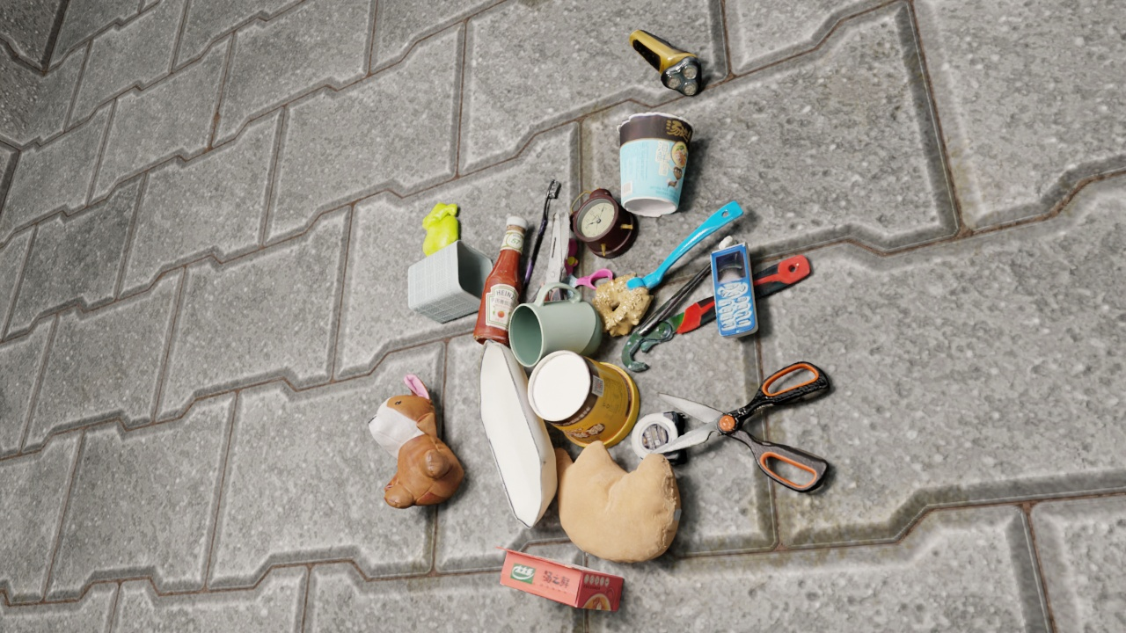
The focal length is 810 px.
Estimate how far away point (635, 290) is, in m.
1.066
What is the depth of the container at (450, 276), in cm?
126.9
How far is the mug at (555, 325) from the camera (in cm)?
108.5
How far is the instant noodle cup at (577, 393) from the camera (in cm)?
105.2
